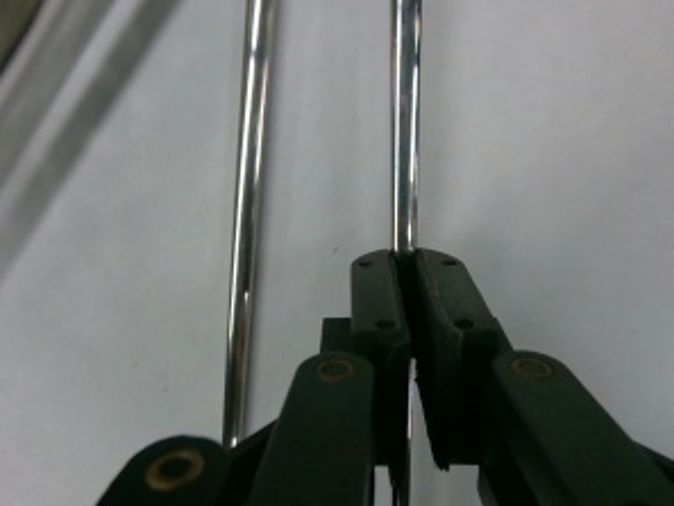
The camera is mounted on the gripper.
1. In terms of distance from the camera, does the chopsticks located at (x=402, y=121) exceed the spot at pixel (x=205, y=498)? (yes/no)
Yes
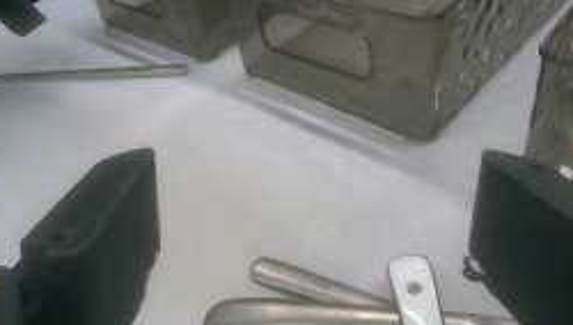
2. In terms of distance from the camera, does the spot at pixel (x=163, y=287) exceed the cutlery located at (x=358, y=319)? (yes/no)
Yes
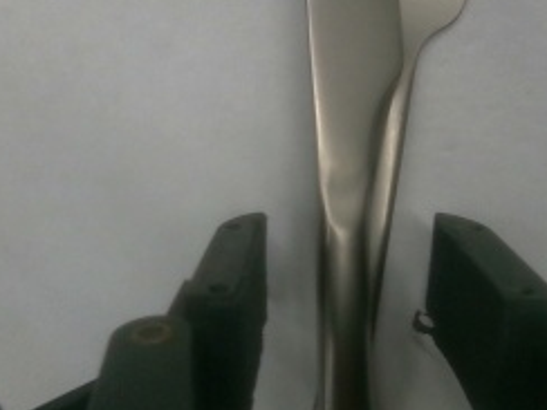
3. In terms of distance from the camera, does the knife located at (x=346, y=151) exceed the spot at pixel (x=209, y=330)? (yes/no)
Yes
